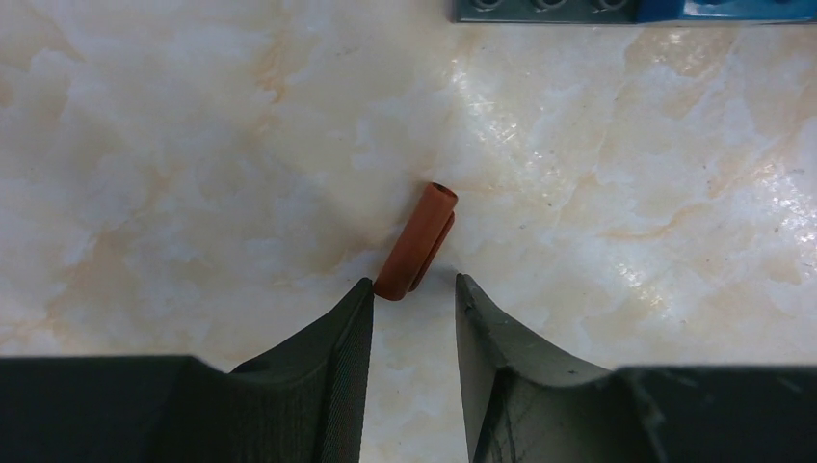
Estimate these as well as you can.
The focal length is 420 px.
the red-brown marker cap located at (416, 243) - width: 1.4 cm
longest extent of the red-brown marker cap located at (416, 243): 4.6 cm
